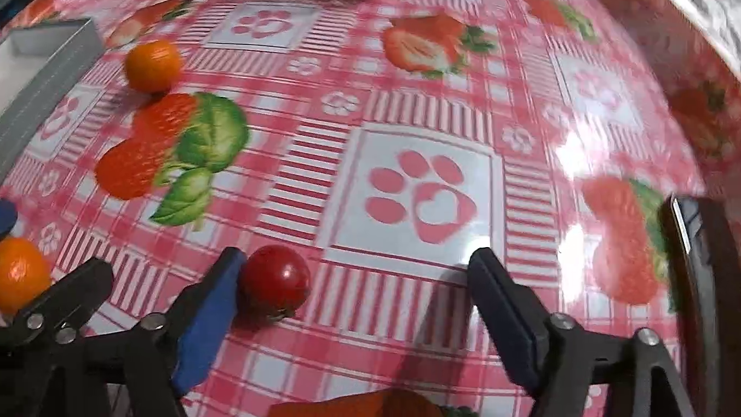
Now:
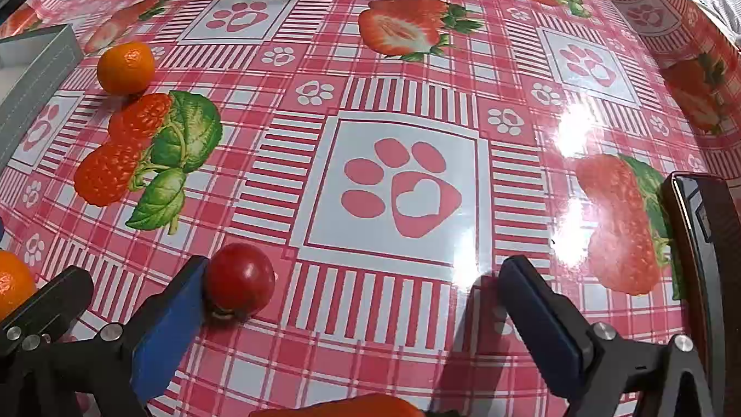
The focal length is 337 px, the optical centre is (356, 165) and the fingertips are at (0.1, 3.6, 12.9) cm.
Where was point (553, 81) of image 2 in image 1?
[563, 103]
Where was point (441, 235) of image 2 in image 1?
[458, 242]
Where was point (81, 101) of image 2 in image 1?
[103, 95]
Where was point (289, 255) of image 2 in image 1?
[315, 256]
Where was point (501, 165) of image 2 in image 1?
[514, 180]
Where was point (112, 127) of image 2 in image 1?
[136, 124]
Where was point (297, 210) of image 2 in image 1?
[322, 214]
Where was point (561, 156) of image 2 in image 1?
[569, 174]
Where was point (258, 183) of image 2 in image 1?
[284, 186]
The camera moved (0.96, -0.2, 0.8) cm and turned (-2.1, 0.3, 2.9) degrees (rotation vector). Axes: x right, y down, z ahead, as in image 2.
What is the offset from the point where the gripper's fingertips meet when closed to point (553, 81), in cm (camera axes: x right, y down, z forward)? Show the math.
Same point in image 1: (563, 103)
Lens distortion: too large to triangulate
Depth by eye ≈ 17.7 cm
Right of the camera ≈ 12.1 cm
Down from the camera ≈ -5.2 cm
Offset = (right, down, depth) − fingertips = (12.1, -5.2, 17.7) − (0.1, 3.6, 12.9) = (12.0, -8.8, 4.8) cm
Between the fingers? no
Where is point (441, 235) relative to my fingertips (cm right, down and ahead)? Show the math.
Same point in image 1: (458, 242)
Lens distortion: too large to triangulate
Depth by eye ≈ 12.2 cm
Right of the camera = (x − centre x) × depth / focal length = (441 − 356) × 12.2 / 337 = 3.1 cm
Down from the camera = (y − centre y) × depth / focal length = (235 − 165) × 12.2 / 337 = 2.5 cm
Offset = (right, down, depth) − fingertips = (3.1, 2.5, 12.2) − (0.1, 3.6, 12.9) = (3.0, -1.1, -0.7) cm
Between the fingers? maybe
